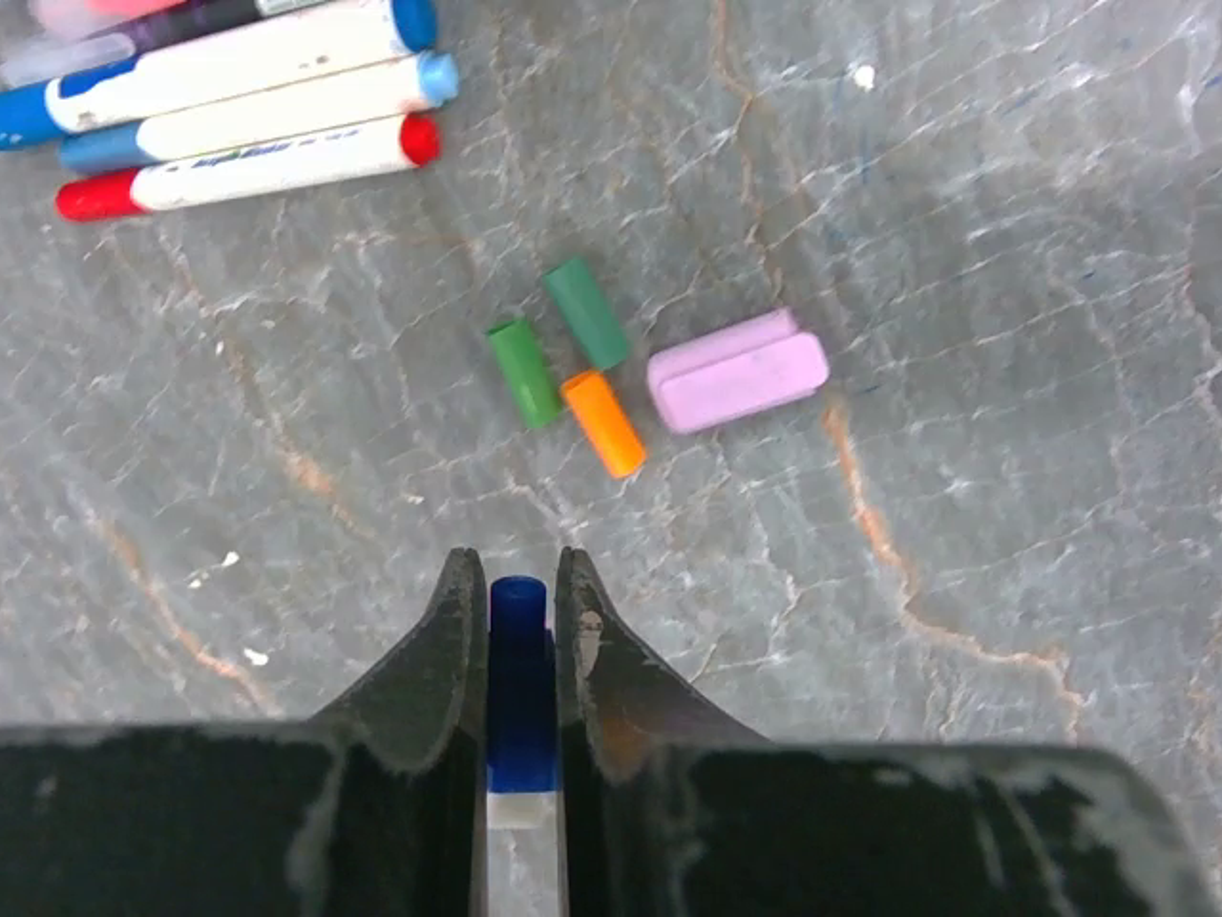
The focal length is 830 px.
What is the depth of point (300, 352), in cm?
25.8
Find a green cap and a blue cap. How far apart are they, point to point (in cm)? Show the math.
Green cap: pixel (569, 281), depth ≈ 21.5 cm
Blue cap: pixel (12, 125), depth ≈ 23.1 cm
Offset in the image plane ≈ 16.4 cm
Depth offset = 23.1 - 21.5 = 1.6 cm
Distance = √(offset in the image plane² + depth offset²) = √(16.4² + 1.6²) = 16.5 cm
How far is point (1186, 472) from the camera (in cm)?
20.5
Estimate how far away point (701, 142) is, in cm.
20.0
